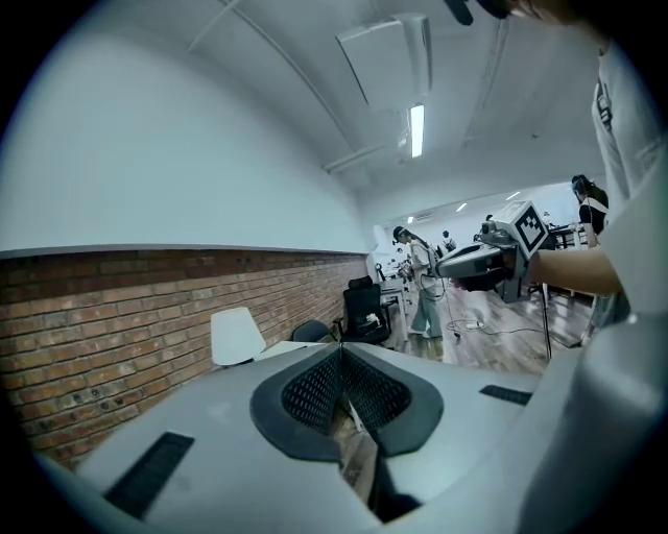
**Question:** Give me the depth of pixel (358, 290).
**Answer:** ~209cm

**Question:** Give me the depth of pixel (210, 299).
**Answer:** ~70cm

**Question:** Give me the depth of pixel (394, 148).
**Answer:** ~199cm

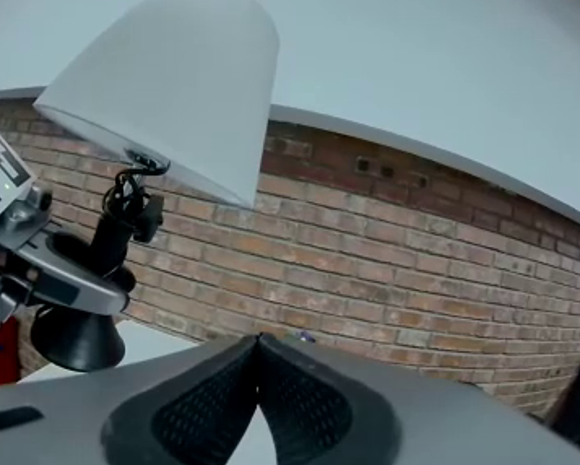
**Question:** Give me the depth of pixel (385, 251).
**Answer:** ~69cm

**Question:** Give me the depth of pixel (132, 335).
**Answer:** ~60cm

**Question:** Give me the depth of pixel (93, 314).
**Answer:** ~18cm

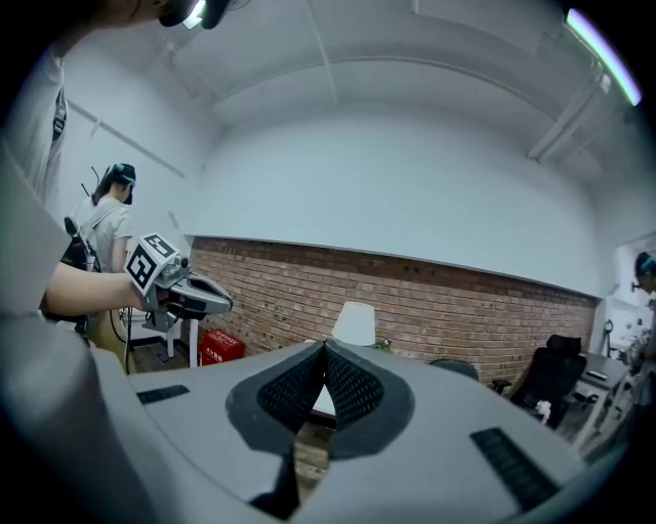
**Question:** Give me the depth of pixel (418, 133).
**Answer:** ~96cm

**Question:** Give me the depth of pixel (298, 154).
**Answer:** ~118cm

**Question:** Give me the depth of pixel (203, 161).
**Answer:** ~155cm

